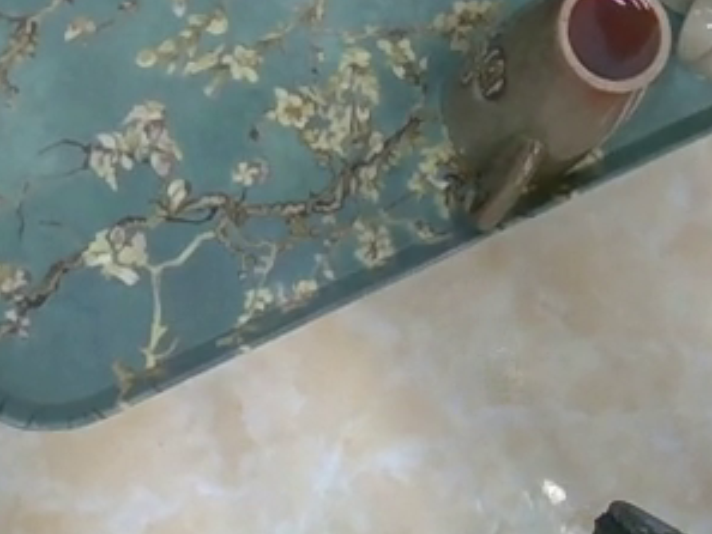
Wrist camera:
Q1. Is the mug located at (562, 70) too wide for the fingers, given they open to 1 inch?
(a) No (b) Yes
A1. (b)

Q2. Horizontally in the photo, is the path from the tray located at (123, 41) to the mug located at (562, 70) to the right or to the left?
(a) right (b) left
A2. (a)

